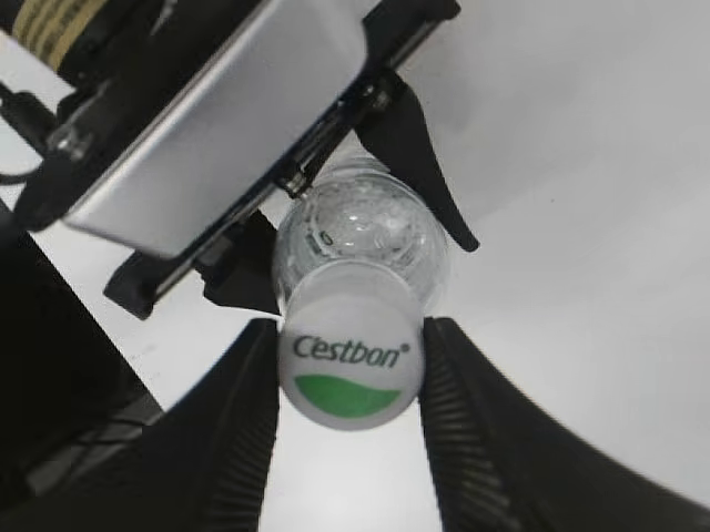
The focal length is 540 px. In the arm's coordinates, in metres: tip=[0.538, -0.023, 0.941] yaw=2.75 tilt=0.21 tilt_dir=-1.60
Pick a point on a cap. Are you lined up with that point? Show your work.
Cap: at (350, 371)
Going straight down, the gripper lands at: (352, 359)
Offset right in the picture ≈ 0.000 m
Offset up in the picture ≈ 0.002 m
Picture right, in the arm's axes = (cos(yaw), sin(yaw)) = (cos(2.75), sin(2.75)) = (-0.924, 0.382)
Picture up, in the arm's axes = (-sin(yaw), cos(yaw)) = (-0.382, -0.924)
Move = offset right × picture right + offset up × picture up = 0.000 × (-0.924, 0.382) + 0.002 × (-0.382, -0.924) = (-0.001, -0.002) m
New position = tip + move = (0.538, -0.023) + (-0.001, -0.002) = (0.537, -0.025) m
Distance to move = √((-0.001)² + (-0.002)²) = 0.002 m
Lined up (within 0.02 m)? 0.002 < 0.02, so yes
